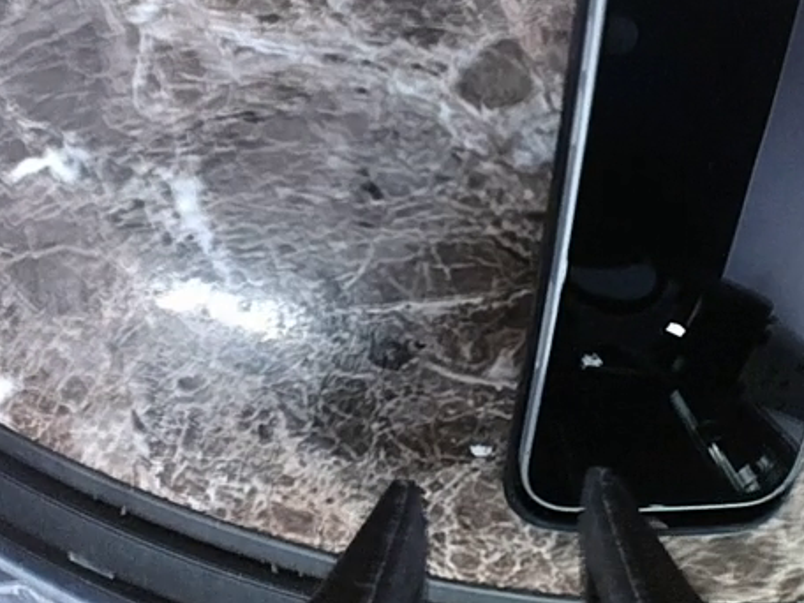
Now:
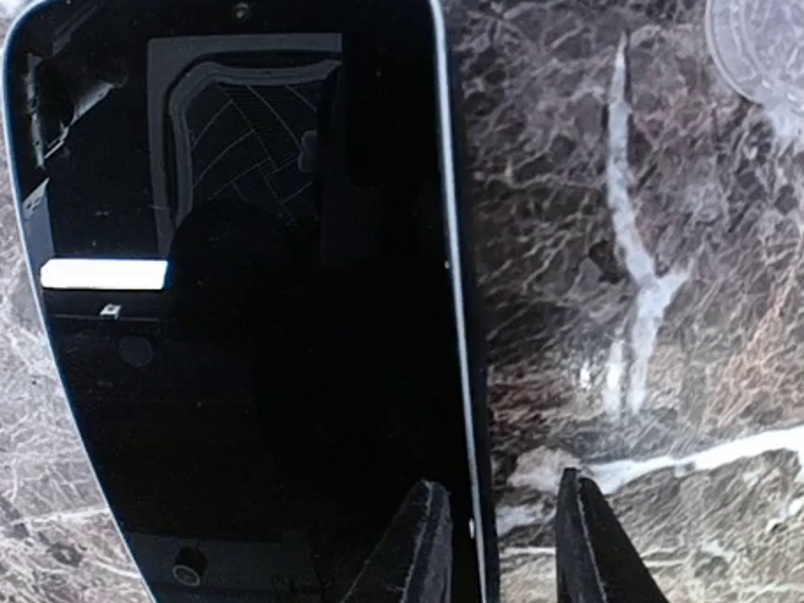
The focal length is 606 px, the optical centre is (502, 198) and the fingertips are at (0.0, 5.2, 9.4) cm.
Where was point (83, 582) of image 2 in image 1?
[393, 389]
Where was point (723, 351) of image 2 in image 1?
out of view
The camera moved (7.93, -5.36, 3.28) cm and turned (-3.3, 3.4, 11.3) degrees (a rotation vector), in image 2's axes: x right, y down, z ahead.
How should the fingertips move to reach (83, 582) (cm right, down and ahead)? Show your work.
Same point in image 1: (393, 389)
Lens distortion: too large to triangulate
Depth by eye ≈ 10.4 cm
Right of the camera ≈ -10.4 cm
Down from the camera ≈ 9.5 cm
Offset = (right, down, depth) − fingertips = (-10.4, 9.5, 10.4) − (0.0, 5.2, 9.4) = (-10.4, 4.3, 1.0) cm
Would closing now pinch that exact spot? no
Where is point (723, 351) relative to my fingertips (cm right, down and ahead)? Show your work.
Same point in image 1: out of view, so can't triangulate
Depth by eye ≈ 11.5 cm
Right of the camera ≈ 4.5 cm
Down from the camera ≈ 3.1 cm
Offset = (right, down, depth) − fingertips = (4.5, 3.1, 11.5) − (0.0, 5.2, 9.4) = (4.5, -2.1, 2.1) cm
Would closing now pinch that exact spot? no
